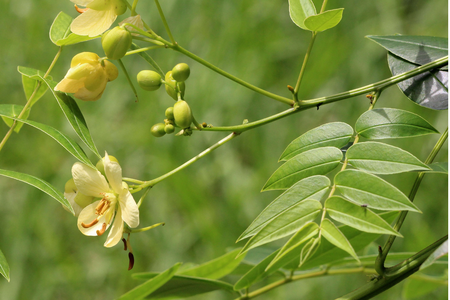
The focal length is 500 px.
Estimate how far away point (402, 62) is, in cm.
21.4
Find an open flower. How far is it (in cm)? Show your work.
Position in the image: (108, 202)
Edge pixels: (87, 165), (118, 241)
Span in the image = sqrt((118 - 87)**2 + (241 - 165)**2) = 82 px
Physical span ~ 3.1 cm
Distance from the camera = focal length * physical span / span in the image = 500 * 3.1 / 82 = 18.9 cm
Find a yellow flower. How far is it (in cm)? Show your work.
Position in the image: (87, 76)
Edge pixels: (55, 90), (114, 65)
Span in the image = sqrt((114 - 55)**2 + (90 - 65)**2) = 64 px
Physical span ~ 2.5 cm
Distance from the camera = focal length * physical span / span in the image = 500 * 2.5 / 64 = 19.5 cm
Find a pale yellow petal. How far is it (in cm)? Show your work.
Position in the image: (92, 22)
Edge pixels: (70, 29), (116, 15)
Span in the image = sqrt((116 - 70)**2 + (29 - 15)**2) = 48 px
Physical span ~ 1.8 cm
Distance from the camera = focal length * physical span / span in the image = 500 * 1.8 / 48 = 18.8 cm
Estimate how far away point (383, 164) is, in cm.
16.9
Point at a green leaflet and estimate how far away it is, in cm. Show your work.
Position in the image: (353, 239)
Edge pixels: (300, 268), (398, 212)
Span in the image = sqrt((398 - 300)**2 + (268 - 212)**2) = 113 px
Physical span ~ 5.0 cm
Distance from the camera = focal length * physical span / span in the image = 500 * 5.0 / 113 = 22.1 cm
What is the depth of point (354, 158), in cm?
18.1
